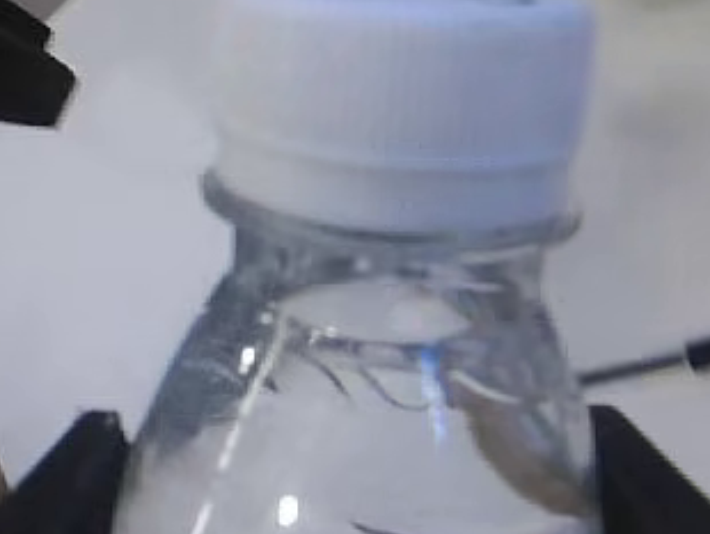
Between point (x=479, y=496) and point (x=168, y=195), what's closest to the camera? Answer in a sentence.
Between point (x=479, y=496) and point (x=168, y=195), the one that comes first in depth is point (x=479, y=496).

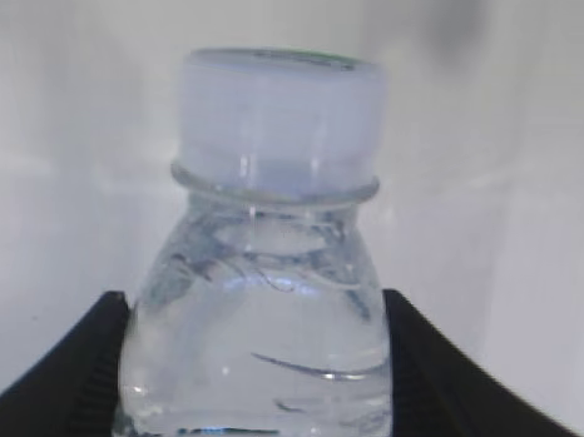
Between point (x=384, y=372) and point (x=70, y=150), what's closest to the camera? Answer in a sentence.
Between point (x=384, y=372) and point (x=70, y=150), the one that comes first in depth is point (x=384, y=372).

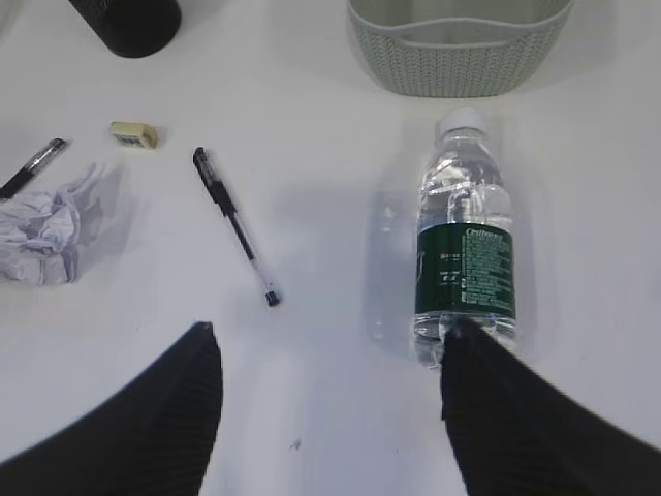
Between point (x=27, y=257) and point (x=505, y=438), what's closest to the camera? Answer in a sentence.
Between point (x=27, y=257) and point (x=505, y=438), the one that comes first in depth is point (x=505, y=438).

